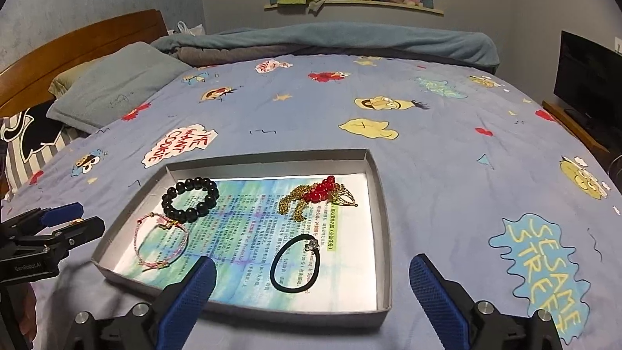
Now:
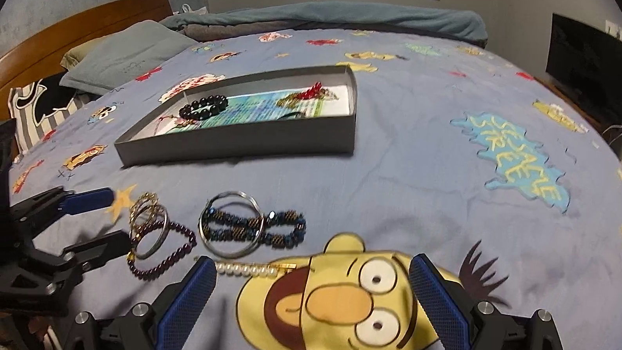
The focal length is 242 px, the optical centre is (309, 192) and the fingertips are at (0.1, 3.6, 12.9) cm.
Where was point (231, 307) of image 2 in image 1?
out of view
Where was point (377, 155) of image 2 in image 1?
[409, 324]
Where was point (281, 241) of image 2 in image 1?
out of view
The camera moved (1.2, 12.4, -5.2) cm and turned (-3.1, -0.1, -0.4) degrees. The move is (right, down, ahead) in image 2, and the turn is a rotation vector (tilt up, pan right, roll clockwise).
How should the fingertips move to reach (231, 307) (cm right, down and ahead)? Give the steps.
Match in image 1: out of view, so can't triangulate
Estimated depth ≈ 12.8 cm
Right of the camera ≈ -4.7 cm
Down from the camera ≈ 6.9 cm
Offset = (right, down, depth) - fingertips = (-4.7, 6.9, 12.8) - (0.1, 3.6, 12.9) = (-4.8, 3.3, -0.1) cm
Between the fingers? no
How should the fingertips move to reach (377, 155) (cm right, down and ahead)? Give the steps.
Match in image 1: (409, 324)
Lens distortion: too large to triangulate
Estimated depth ≈ 20.4 cm
Right of the camera ≈ 5.9 cm
Down from the camera ≈ -3.2 cm
Offset = (right, down, depth) - fingertips = (5.9, -3.2, 20.4) - (0.1, 3.6, 12.9) = (5.8, -6.8, 7.5) cm
Between the fingers? no
